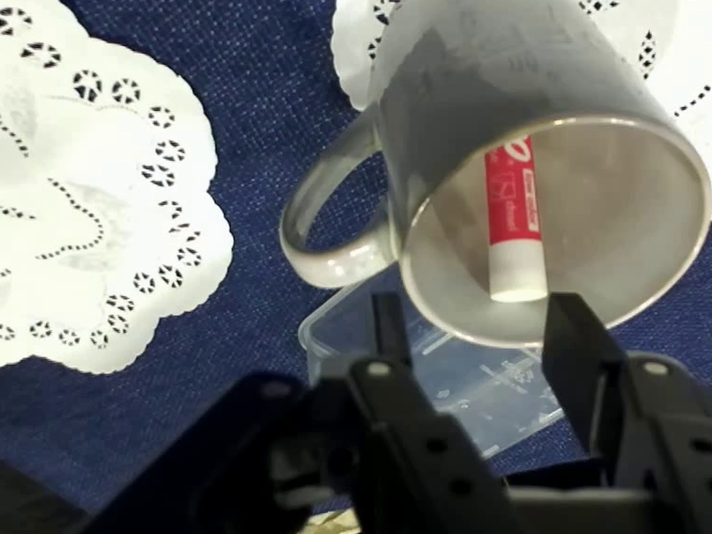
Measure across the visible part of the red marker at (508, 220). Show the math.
Real span ≈ 1.5 cm
Edges: (488, 222), (538, 218)
Span in the image = √((538 - 488)² + (222 - 218)²) = 50 px
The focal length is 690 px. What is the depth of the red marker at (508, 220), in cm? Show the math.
Depth = focal length · real span / span in the image = 690 · 1.5 / 50 = 20.7 cm
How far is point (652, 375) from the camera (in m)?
0.124
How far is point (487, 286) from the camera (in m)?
0.216
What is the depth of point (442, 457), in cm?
9.4
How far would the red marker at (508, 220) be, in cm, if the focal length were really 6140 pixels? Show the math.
Depth = focal length · real span / span in the image = 6140 · 1.5 / 50 = 184.2 cm
